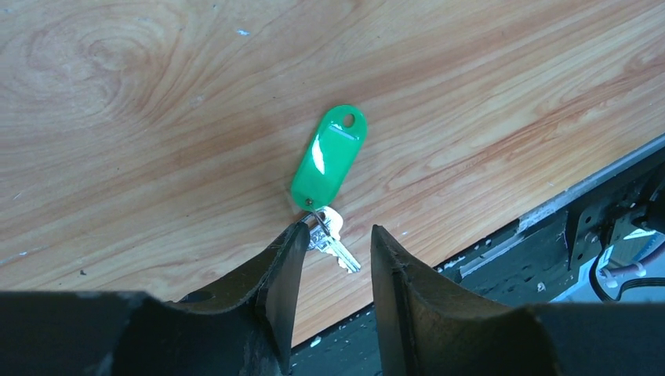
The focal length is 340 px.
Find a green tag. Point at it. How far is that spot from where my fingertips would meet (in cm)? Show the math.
Where the fingertips would meet: at (335, 231), depth ≈ 14.9 cm
Green tag: at (340, 135), depth ≈ 14.1 cm
Ahead = object depth - fingertip depth = 14.1 - 14.9 = -0.8 cm
Right of the fingertips ≈ 0.2 cm
Down from the fingertips ≈ -4.1 cm
Distance = √(ahead² + right² + down²) = √((-0.8)² + 0.2² + (-4.1)²) = 4.2 cm
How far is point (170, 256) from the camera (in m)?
0.138
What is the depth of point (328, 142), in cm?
14.1
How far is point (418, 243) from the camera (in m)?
0.199
